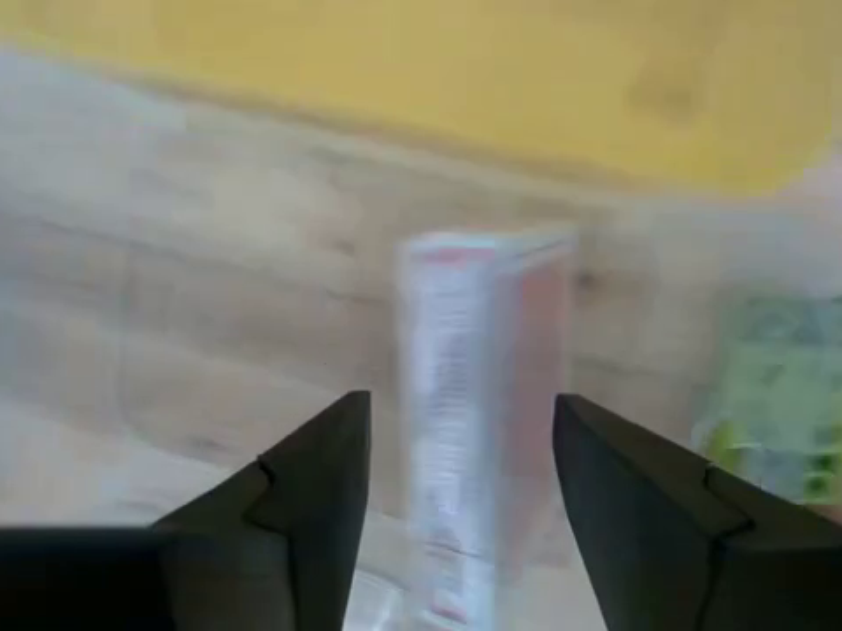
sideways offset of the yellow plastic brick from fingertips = Right 6.7 cm.
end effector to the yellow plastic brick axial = 7.8 cm.
